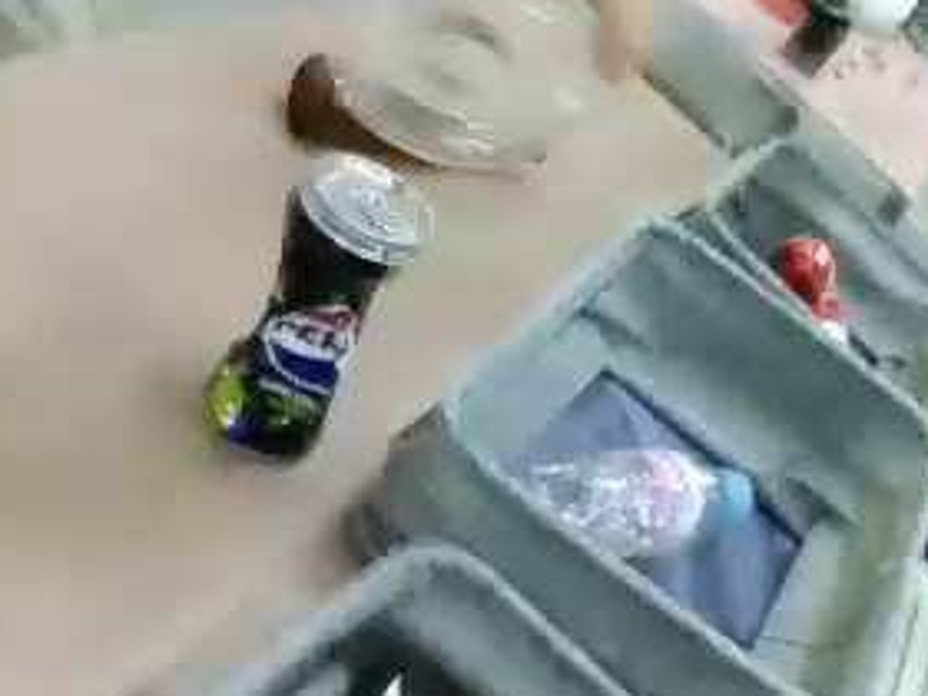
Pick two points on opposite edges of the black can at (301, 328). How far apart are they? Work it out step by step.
Real size ~ 13.5 cm
Endpoints: (242, 447), (382, 168)
Size in the image = sqrt((382 - 242)**2 + (447 - 168)**2) = 312 px
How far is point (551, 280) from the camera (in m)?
0.772
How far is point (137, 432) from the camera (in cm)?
48.3
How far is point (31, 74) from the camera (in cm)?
59.0
